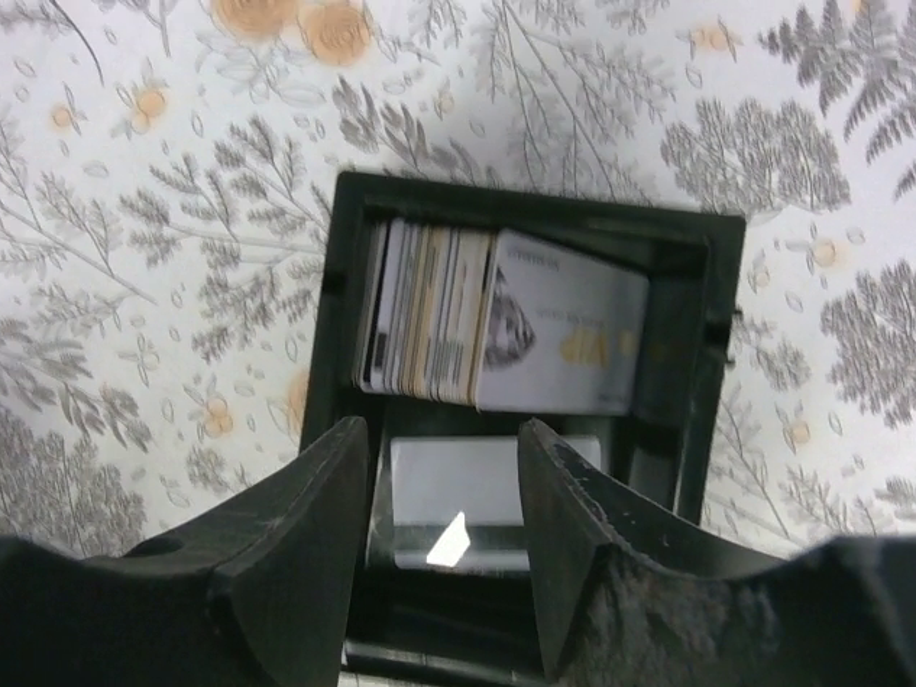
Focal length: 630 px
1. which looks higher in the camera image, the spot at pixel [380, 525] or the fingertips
The fingertips.
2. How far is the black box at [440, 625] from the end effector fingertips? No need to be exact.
13 centimetres.
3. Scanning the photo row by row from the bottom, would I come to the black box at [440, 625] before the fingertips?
Yes.
